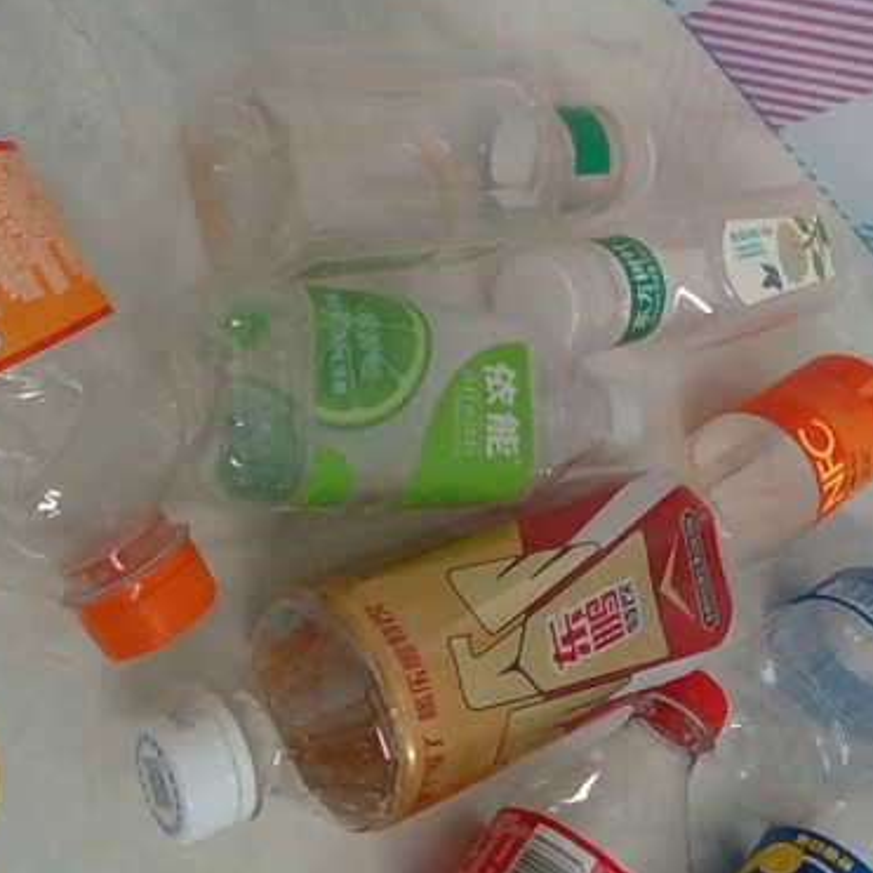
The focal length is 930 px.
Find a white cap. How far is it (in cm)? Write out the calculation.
Location: (194, 763)
Opposite edges: (172, 711), (220, 829)
Span in pixels = √((220 − 172)² + (829 − 711)²) = 127 px
Actual span ≈ 2.8 cm
Distance = focal length × actual span / span in pixels = 930 × 2.8 / 127 = 20.5 cm
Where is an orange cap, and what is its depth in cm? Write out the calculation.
Location: (168, 598)
Opposite edges: (95, 640), (208, 572)
Span in pixels = √((208 − 95)² + (640 − 572)²) = 132 px
Actual span ≈ 2.8 cm
Distance = focal length × actual span / span in pixels = 930 × 2.8 / 132 = 19.7 cm
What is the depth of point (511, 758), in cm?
24.5
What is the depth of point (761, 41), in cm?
45.9
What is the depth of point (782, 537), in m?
0.357
